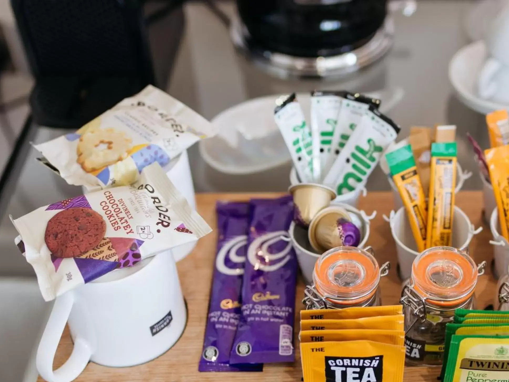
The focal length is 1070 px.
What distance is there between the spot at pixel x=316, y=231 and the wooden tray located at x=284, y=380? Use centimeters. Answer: roughly 10.3 cm
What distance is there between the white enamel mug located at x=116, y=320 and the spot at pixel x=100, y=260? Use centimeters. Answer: roughly 5.1 cm
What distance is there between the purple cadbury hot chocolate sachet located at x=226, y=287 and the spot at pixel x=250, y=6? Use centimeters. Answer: roughly 29.4 cm
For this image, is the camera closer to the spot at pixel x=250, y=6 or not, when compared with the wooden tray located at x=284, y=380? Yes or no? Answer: no
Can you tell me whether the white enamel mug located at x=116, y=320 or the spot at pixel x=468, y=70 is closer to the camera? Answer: The white enamel mug located at x=116, y=320, I think.
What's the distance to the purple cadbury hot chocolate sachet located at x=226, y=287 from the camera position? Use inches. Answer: The camera is 30.6 in from the purple cadbury hot chocolate sachet located at x=226, y=287.
